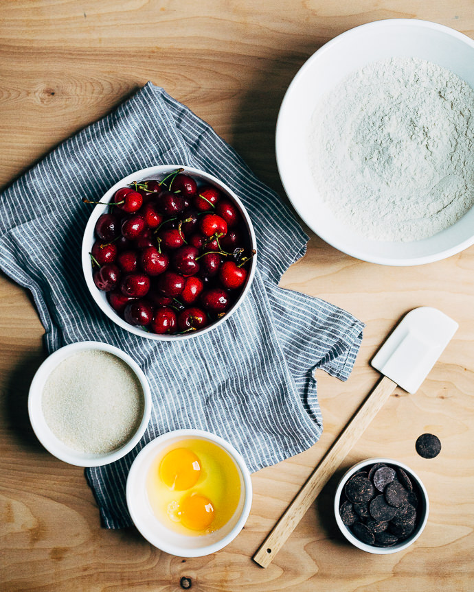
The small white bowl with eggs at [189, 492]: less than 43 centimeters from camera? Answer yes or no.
No
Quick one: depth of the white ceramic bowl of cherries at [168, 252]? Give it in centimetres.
48.7
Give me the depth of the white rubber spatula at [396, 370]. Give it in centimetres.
54.7
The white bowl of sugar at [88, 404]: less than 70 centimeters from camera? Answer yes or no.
Yes
